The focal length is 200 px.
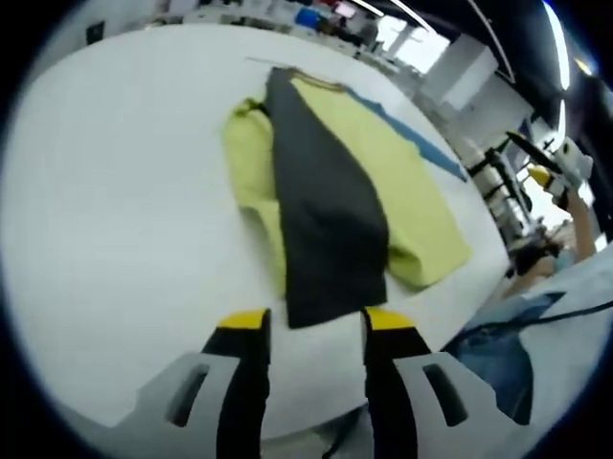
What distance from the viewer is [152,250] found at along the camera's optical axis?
0.105 m

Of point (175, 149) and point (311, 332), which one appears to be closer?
point (311, 332)

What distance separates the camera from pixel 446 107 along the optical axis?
265.3 cm

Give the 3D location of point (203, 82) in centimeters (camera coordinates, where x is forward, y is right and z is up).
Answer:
(21.5, -16.4, 21.0)

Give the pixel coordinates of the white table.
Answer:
[116, 190]

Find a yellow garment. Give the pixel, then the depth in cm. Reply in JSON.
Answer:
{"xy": [403, 183], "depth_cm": 27.0}

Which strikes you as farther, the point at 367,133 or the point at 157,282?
the point at 367,133

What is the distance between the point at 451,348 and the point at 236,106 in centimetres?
38.1

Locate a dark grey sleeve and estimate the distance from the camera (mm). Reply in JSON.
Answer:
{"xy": [326, 210], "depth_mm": 152}

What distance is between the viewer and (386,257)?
0.169 metres

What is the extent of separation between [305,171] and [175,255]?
12.2cm

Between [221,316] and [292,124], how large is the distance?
0.661 feet

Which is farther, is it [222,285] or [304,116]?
[304,116]

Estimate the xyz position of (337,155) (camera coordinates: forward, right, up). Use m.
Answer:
(0.206, 0.025, 0.072)

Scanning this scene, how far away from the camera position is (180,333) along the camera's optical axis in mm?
90

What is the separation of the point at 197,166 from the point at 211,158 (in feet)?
0.053

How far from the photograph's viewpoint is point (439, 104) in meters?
2.679

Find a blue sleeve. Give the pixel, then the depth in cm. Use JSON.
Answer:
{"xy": [421, 143], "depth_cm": 42.8}

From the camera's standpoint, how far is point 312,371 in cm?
11.1

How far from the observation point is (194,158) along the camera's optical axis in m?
0.153

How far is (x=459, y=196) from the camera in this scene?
385 mm
